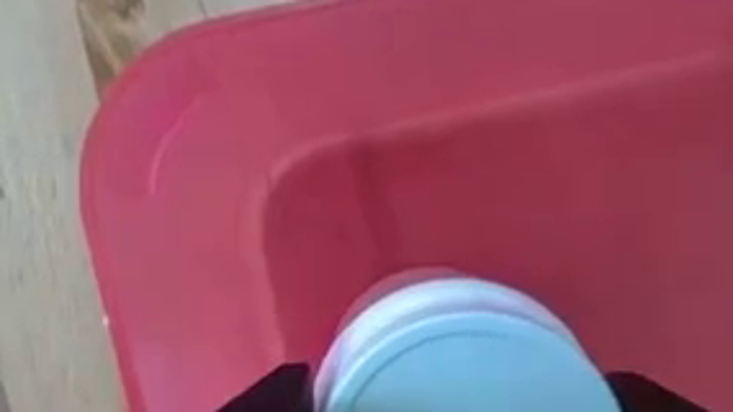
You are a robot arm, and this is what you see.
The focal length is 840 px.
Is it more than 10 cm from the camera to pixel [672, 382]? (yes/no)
Yes.

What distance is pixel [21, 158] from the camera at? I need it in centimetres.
Roughly 16.5 cm.

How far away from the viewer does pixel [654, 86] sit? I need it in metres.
Roughly 0.163 m.

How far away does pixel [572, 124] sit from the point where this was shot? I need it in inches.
Roughly 6.4 in.

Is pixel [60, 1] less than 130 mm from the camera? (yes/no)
No.

